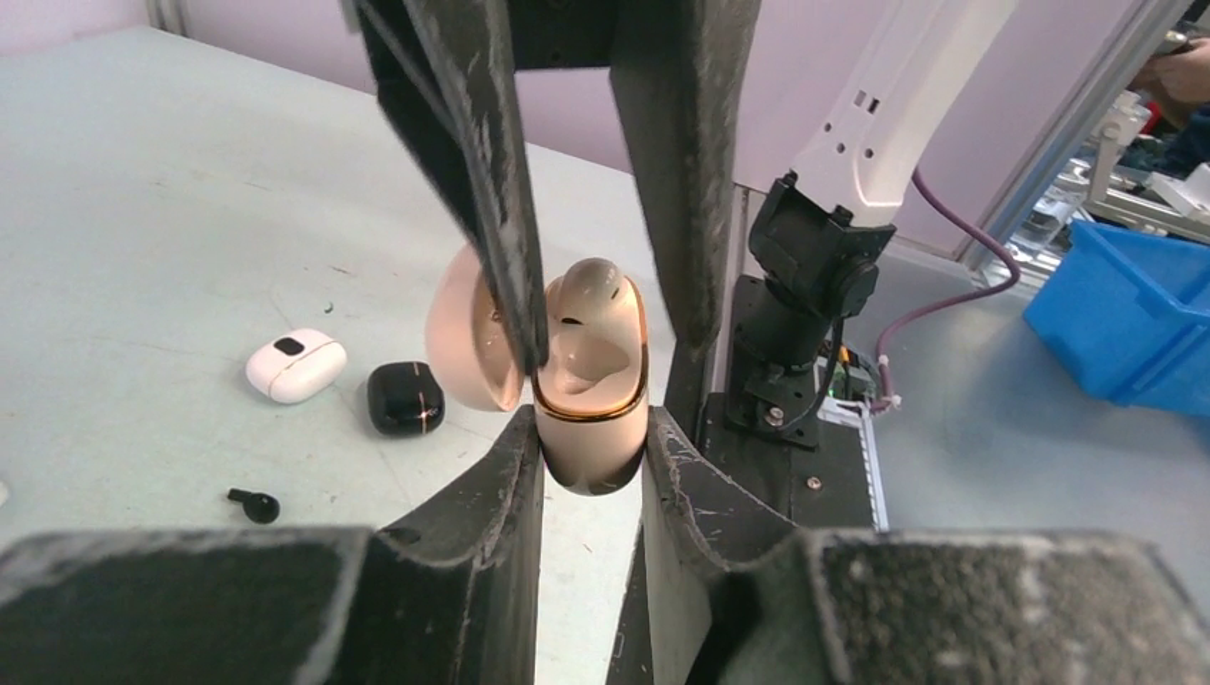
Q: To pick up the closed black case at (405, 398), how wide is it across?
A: 4.6 centimetres
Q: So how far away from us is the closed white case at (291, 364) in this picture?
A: 36.6 centimetres
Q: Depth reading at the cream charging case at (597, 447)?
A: 11.2 centimetres
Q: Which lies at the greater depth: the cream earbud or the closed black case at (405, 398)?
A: the closed black case
